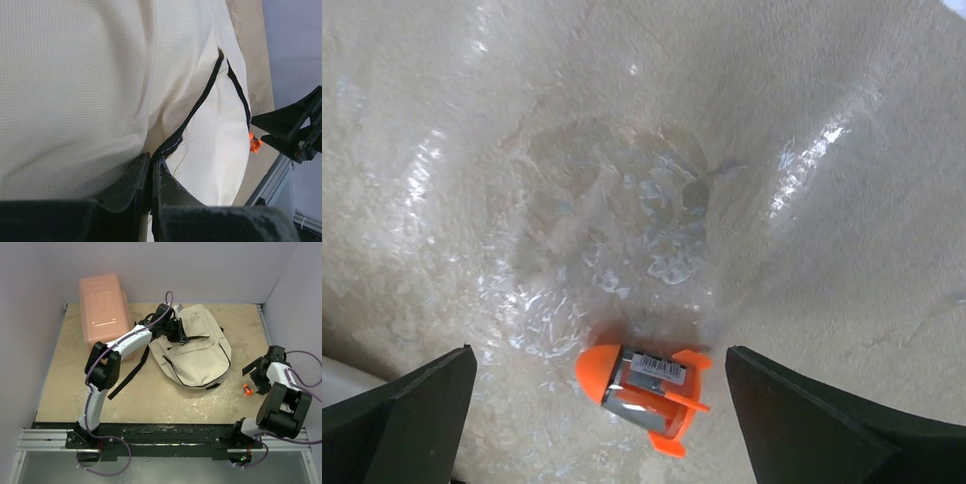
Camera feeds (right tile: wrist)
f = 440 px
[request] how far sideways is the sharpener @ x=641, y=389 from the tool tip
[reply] Right 0.015 metres
